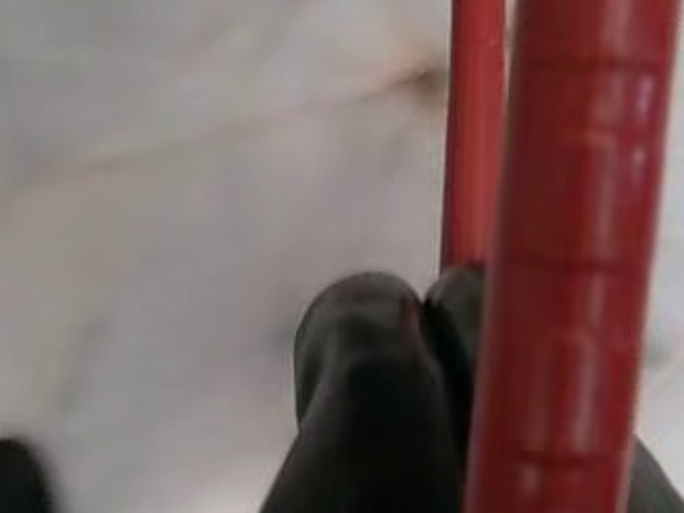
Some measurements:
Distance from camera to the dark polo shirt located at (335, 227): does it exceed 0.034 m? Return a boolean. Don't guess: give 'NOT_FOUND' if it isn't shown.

NOT_FOUND

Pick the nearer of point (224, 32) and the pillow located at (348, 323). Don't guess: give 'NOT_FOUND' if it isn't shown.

NOT_FOUND

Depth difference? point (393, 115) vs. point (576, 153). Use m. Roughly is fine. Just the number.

0.55

